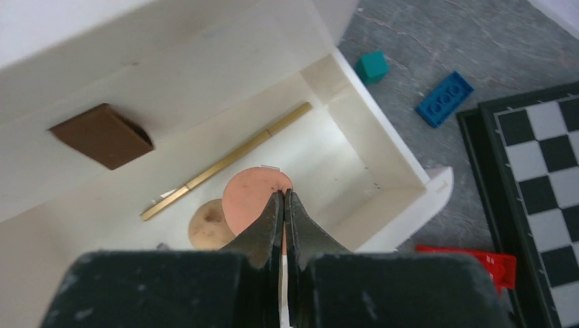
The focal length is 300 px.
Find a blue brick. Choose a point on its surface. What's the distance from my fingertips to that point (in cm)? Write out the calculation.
Where the fingertips would meet: pixel (284, 198), depth ≈ 15.0 cm
Blue brick: pixel (453, 90), depth ≈ 33.5 cm
Forward = object depth − fingertip depth = 33.5 − 15.0 = 18.5 cm
Right of the fingertips ≈ 19.0 cm
Down from the fingertips ≈ -10.2 cm
Distance = √(forward² + right² + down²) = √(18.5² + 19.0² + (-10.2)²) = 28.4 cm
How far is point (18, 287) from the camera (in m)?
0.17
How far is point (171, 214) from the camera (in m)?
0.22
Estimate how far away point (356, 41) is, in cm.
34.1
